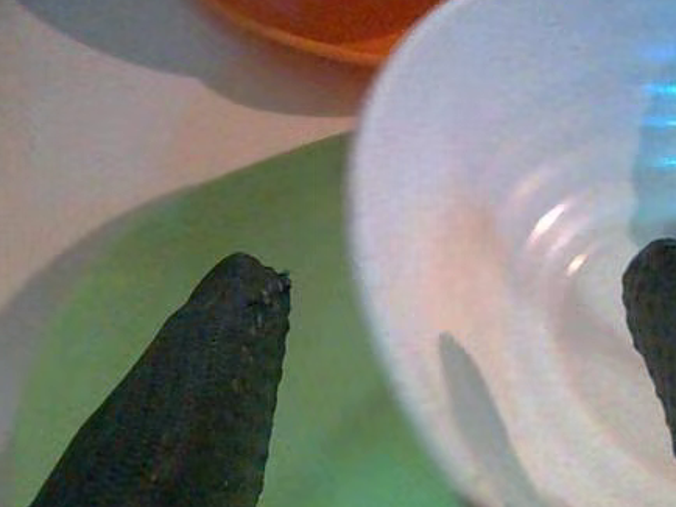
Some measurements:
The distance separating the spot at (530, 389) and the bowl seen at (592, 167) is roughly 6cm.
The distance between the lens and the spot at (577, 309) is 15cm.
Compared with the spot at (530, 389), the spot at (246, 147) is farther from the lens by 7cm.
The range from the camera to the spot at (178, 445) is 7cm.
